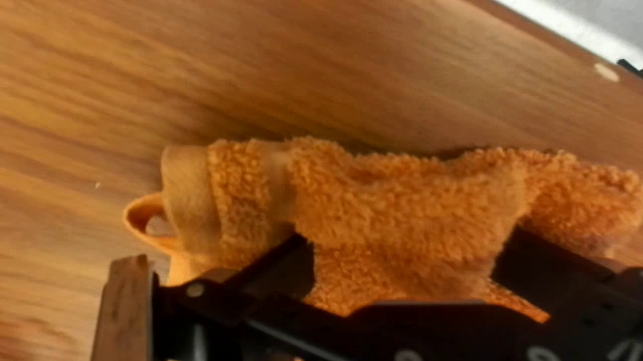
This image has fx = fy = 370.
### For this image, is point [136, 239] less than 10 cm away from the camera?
no

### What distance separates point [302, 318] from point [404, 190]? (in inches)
Best guess: 2.5 in.

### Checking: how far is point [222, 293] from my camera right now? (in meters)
That's 0.099 m.

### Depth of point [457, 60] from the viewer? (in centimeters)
Roughly 14.2 cm.

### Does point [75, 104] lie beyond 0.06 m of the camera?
yes

